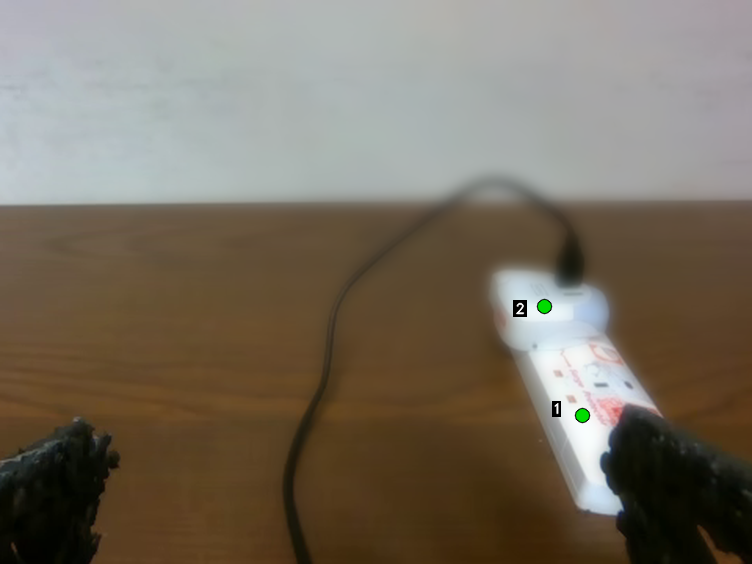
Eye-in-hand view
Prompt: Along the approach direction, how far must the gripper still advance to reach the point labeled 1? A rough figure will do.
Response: 0.16 metres

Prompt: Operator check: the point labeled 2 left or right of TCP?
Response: Right

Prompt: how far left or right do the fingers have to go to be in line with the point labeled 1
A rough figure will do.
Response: 0.13 metres to the right

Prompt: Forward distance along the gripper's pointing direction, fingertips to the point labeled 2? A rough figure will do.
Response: 0.22 metres

